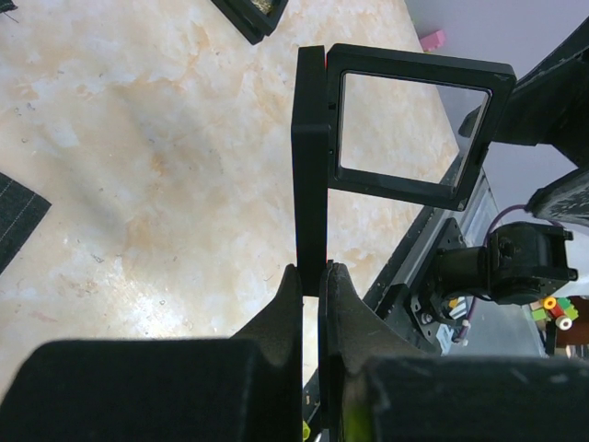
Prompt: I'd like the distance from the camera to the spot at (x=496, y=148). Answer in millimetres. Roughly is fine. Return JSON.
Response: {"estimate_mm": 706}

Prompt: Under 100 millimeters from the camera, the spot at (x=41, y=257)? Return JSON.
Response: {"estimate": false}

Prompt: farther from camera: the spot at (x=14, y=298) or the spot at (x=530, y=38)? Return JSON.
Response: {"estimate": "spot at (x=530, y=38)"}

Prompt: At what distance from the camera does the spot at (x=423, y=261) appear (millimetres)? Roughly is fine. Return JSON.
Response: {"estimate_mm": 497}

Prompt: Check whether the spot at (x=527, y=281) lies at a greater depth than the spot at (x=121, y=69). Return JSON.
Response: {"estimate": true}

